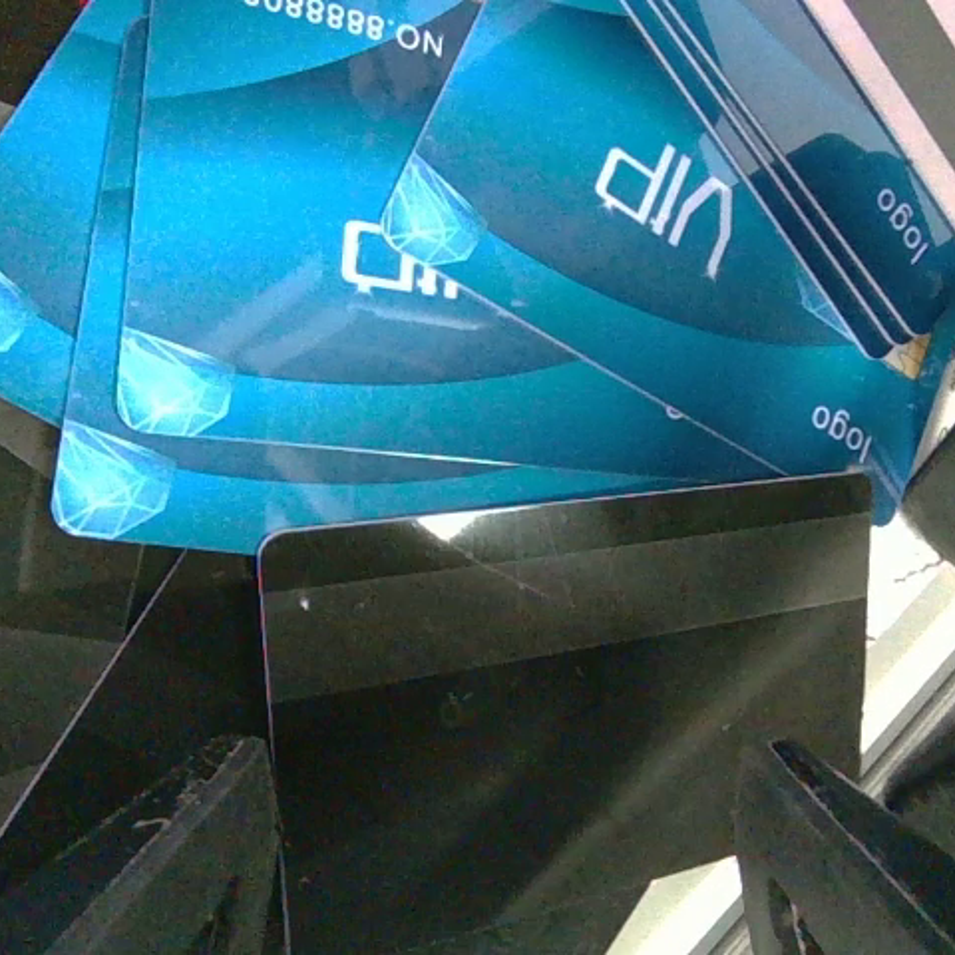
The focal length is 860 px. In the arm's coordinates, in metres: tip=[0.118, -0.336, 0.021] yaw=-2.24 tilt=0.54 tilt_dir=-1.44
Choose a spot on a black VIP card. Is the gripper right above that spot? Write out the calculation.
Black VIP card: at (540, 657)
Where the gripper would land: (476, 754)
Gap right in the image ~ 0.008 m
Gap up in the image ~ 0.012 m
Image right, in the arm's axes = (cos(yaw), sin(yaw)) = (cos(-2.24), sin(-2.24)) = (-0.620, -0.784)
Image up, in the arm's axes = (-sin(yaw), cos(yaw)) = (0.784, -0.620)
Move = gap right * image right + gap up * image up = 0.008 * (-0.620, -0.784) + 0.012 * (0.784, -0.620) = (0.004, -0.014) m
Goal = tip + move = (0.118, -0.336) + (0.004, -0.014) = (0.122, -0.350) m
Distance to move = sqrt(0.004**2 + (-0.014)**2) = 0.015 m
Lined up (within 0.02 m)? 0.015 < 0.02, so yes
